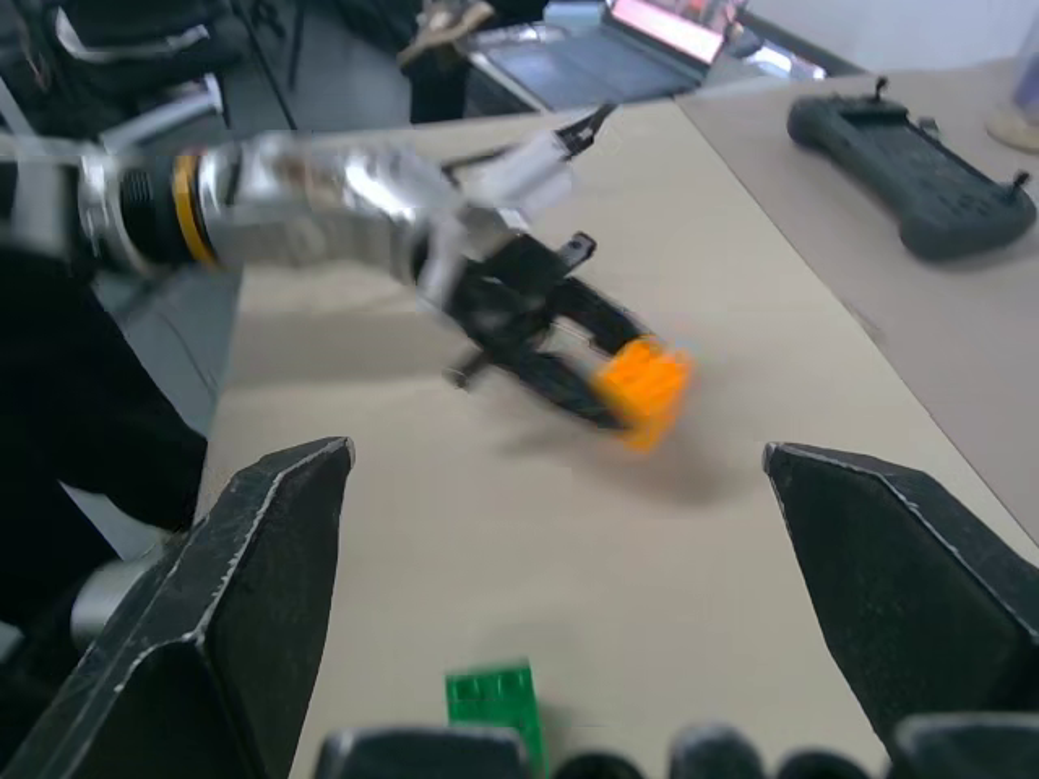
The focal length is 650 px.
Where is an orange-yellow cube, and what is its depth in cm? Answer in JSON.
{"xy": [640, 377], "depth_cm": 29.7}
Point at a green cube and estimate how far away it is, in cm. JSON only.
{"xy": [491, 701], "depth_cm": 21.6}
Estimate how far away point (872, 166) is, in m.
0.479
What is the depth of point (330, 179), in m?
0.320
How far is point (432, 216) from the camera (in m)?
0.309
